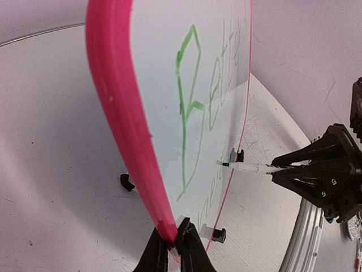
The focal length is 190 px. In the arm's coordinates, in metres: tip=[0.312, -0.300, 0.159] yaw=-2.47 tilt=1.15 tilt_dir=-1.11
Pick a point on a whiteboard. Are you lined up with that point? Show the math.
Whiteboard: pixel (122, 113)
Where the gripper would land, going straight down: (122, 244)
Gap right in the image ≈ -0.043 m
Gap up in the image ≈ 0.011 m
Image right, in the arm's axes = (cos(yaw), sin(yaw)) = (cos(-2.47), sin(-2.47)) = (-0.783, -0.622)
Image up, in the arm's axes = (-sin(yaw), cos(yaw)) = (0.622, -0.783)
Move = gap right · image right + gap up · image up = -0.043 · (-0.783, -0.622) + 0.011 · (0.622, -0.783) = (0.041, 0.018) m
New position = tip + move = (0.312, -0.300) + (0.041, 0.018) = (0.353, -0.282) m
Length of the move = √(0.041² + 0.018²) = 0.045 m
Lined up (within 0.02 m)? 0.045 ≥ 0.02, so no
